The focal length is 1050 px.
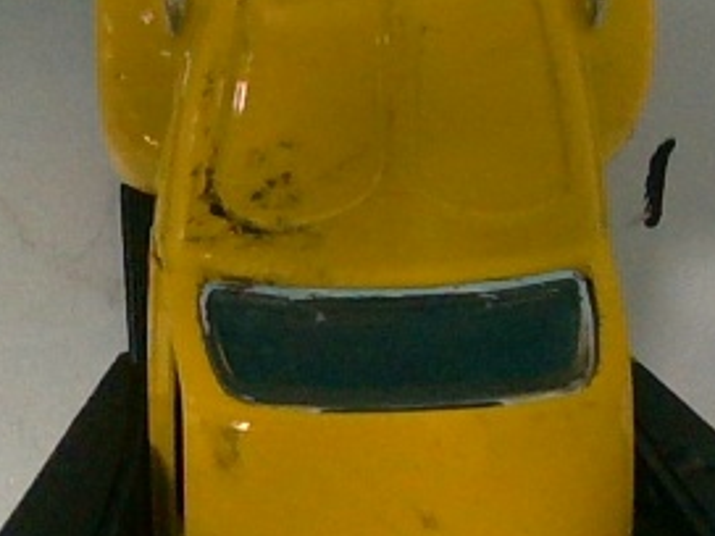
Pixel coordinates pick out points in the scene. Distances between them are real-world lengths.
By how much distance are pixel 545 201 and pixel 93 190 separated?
4.7 cm

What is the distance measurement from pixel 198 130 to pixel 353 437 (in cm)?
2.4

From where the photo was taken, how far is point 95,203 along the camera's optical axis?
10.4 cm

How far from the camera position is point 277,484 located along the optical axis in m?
0.073

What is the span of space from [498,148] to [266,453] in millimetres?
27

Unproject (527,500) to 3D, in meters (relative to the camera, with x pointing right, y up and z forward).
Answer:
(0.011, -0.016, 0.076)

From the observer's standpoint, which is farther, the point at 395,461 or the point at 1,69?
the point at 1,69

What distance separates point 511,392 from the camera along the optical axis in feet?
0.249

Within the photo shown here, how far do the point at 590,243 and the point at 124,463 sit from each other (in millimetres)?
38

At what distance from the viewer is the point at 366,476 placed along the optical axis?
74 millimetres

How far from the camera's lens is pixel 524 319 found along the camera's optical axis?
0.077 m

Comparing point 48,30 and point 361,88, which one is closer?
point 361,88

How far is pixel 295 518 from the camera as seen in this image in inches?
2.91

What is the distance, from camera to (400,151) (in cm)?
7.5

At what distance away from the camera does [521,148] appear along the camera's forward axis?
3.06 inches

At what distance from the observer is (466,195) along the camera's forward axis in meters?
0.077

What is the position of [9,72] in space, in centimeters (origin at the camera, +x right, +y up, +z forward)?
(-3.4, 1.9, 9.9)

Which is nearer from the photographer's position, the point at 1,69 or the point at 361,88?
the point at 361,88

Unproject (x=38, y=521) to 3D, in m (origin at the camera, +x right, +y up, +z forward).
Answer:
(-0.022, -0.017, 0.072)

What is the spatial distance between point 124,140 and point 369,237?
21 millimetres
